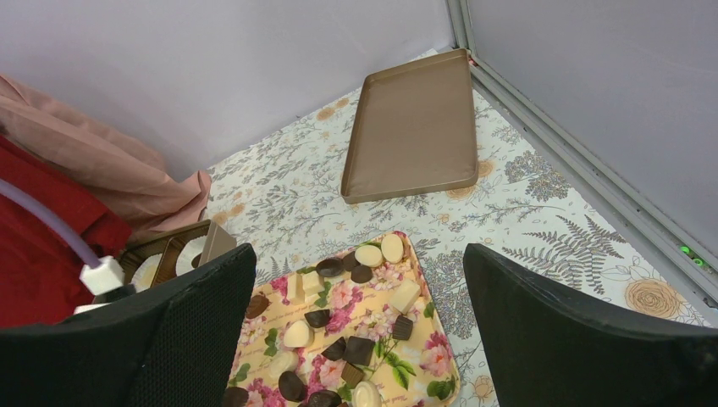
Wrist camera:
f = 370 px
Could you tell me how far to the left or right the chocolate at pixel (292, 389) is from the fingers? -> 75 mm to the left
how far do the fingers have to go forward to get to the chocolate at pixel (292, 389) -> 20 mm
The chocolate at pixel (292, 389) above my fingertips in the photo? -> no
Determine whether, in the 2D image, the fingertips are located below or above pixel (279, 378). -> above
